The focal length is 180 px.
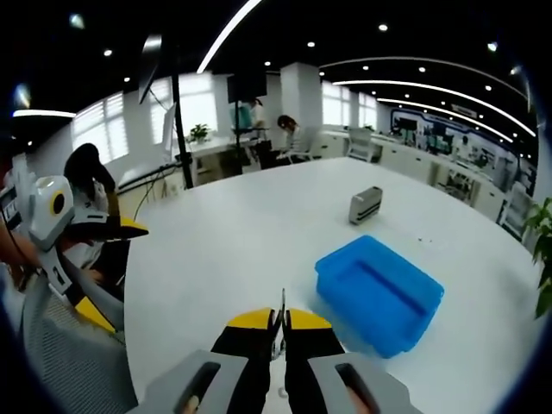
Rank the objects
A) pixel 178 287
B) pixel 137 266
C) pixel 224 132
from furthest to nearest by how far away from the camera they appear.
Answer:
pixel 224 132, pixel 137 266, pixel 178 287

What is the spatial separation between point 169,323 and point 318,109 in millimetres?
4748

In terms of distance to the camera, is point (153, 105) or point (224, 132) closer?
point (153, 105)

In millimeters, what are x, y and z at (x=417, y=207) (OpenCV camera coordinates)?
(455, -43, 467)

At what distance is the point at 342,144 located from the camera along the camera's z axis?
286.2cm

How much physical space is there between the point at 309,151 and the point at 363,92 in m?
4.881

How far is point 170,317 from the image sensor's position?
0.203 meters

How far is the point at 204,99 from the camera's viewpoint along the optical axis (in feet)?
11.183

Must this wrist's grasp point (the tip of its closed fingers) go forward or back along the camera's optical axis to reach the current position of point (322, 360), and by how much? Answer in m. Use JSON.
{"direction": "back", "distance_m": 0.075}

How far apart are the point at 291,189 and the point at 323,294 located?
1.338 feet

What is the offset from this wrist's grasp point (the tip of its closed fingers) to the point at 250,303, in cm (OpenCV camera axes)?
(-4.3, 5.5, 11.1)

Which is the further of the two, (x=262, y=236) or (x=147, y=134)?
(x=147, y=134)

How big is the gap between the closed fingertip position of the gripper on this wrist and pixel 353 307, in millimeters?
111

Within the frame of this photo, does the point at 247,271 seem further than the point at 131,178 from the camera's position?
No

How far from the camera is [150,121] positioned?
2.837 metres

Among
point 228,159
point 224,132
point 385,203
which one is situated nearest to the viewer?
point 385,203

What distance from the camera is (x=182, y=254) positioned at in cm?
32.4

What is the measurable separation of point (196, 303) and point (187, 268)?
0.082 m

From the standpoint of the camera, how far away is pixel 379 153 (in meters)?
2.389

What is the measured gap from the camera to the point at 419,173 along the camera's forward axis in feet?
6.025

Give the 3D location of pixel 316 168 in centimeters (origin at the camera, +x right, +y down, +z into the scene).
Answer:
(17.5, -24.2, 81.2)

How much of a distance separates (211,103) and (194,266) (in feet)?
15.137

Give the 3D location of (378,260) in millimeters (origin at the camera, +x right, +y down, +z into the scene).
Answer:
(162, 65, 259)

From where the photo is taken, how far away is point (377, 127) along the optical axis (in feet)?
16.845

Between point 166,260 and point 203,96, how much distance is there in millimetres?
4592

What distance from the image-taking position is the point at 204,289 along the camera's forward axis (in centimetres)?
25.5

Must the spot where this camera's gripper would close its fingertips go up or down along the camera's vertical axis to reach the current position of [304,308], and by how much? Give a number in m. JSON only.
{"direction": "down", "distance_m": 0.058}
